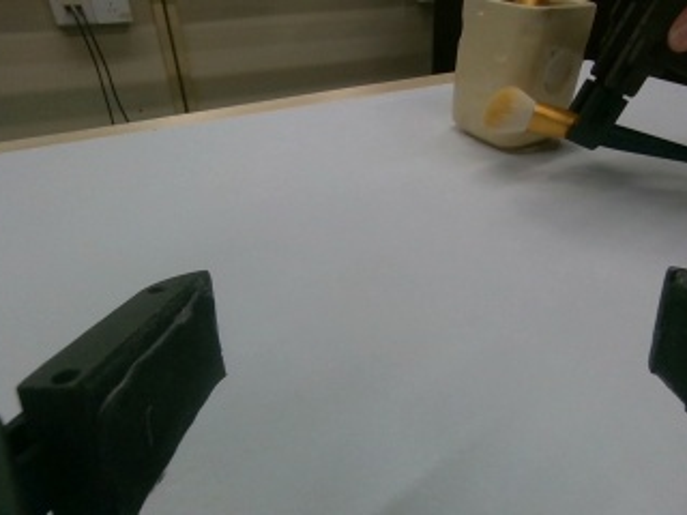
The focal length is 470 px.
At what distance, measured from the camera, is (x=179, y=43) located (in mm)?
1403

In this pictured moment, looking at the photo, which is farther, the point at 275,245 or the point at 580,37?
the point at 580,37

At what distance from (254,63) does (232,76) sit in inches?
3.23

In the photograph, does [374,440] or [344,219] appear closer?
[374,440]

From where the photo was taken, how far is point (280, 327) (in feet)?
0.714

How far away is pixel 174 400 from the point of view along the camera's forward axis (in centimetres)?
8.1

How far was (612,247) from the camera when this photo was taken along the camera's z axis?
264 millimetres

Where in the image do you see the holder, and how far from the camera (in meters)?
(518,54), 0.331 meters

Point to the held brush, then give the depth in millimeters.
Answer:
(535, 112), 321 millimeters

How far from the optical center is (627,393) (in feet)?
0.591

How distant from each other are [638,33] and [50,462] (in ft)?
1.083

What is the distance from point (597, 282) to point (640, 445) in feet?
0.325

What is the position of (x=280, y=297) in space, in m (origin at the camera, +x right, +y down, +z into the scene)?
(-0.031, 0.020, 0.235)

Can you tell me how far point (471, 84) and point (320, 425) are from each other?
0.308m

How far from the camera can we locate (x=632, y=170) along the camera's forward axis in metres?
0.347

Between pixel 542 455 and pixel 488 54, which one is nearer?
pixel 542 455

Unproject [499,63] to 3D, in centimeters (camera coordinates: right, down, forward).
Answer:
(11.9, -14.8, 34.4)

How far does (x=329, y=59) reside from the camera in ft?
5.409

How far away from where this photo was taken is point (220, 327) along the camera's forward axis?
219 millimetres
